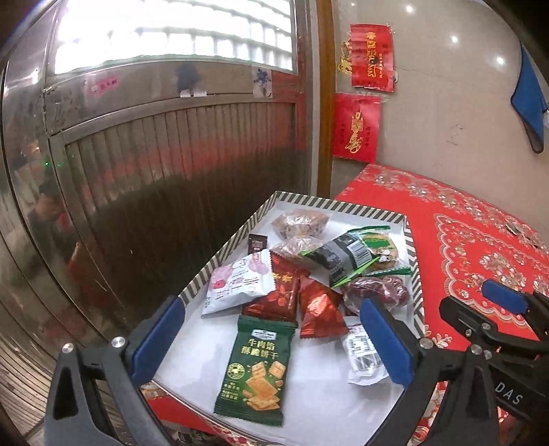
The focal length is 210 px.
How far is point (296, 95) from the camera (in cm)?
53.5
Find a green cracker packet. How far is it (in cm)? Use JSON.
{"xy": [252, 389], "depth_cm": 12.9}
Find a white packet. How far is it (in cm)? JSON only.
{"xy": [239, 282], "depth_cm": 19.2}
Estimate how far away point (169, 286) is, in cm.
38.7
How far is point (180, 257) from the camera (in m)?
0.394
